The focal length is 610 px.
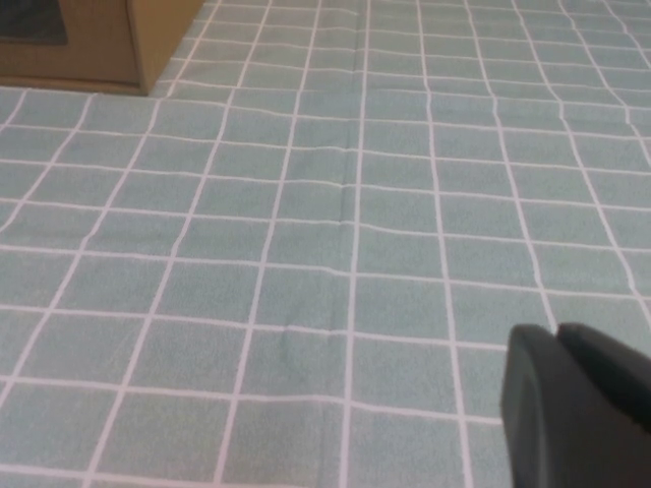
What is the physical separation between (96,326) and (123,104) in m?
0.217

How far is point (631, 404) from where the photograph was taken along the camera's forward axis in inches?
3.39

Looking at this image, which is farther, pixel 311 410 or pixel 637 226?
pixel 637 226

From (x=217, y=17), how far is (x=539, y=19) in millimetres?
312

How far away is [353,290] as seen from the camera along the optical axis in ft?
1.033

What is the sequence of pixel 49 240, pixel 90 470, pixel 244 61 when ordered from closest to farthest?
pixel 90 470, pixel 49 240, pixel 244 61

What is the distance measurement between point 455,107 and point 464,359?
0.245 metres

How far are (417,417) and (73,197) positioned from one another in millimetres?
236

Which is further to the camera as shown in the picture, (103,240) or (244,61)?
(244,61)

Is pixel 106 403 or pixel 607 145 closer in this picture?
pixel 106 403

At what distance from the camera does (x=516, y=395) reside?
0.104m

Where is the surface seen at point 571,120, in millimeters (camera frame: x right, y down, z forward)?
(187, -97, 458)

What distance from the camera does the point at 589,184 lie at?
1.297 feet

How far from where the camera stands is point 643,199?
1.261 feet

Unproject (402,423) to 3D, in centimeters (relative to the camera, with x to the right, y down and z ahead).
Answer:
(3.5, 7.2, 25.7)

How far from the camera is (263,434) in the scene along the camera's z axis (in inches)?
9.87

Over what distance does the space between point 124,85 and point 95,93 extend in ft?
0.076

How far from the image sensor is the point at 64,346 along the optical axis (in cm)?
28.1

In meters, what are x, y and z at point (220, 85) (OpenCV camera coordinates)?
(-0.075, -0.128, 0.477)

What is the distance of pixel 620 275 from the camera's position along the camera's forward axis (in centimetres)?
33.1

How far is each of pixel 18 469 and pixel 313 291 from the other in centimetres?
15.0

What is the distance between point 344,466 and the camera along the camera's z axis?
24.1 cm

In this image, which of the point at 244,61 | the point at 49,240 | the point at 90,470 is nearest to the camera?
the point at 90,470
